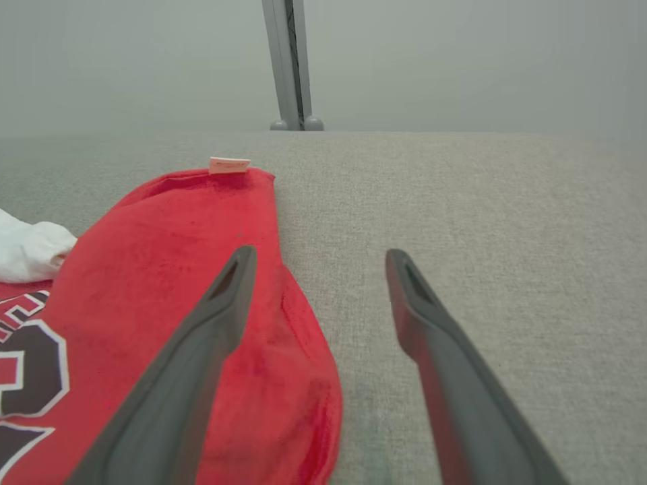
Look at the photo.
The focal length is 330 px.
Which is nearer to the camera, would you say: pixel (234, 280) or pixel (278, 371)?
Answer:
pixel (234, 280)
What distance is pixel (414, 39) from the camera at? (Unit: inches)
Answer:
21.1 inches
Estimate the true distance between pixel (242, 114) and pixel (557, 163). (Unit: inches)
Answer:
21.9 inches
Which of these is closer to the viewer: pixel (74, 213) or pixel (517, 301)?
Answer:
pixel (517, 301)
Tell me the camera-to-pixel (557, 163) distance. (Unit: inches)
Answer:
11.9 inches
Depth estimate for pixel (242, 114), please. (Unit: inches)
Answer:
26.1 inches
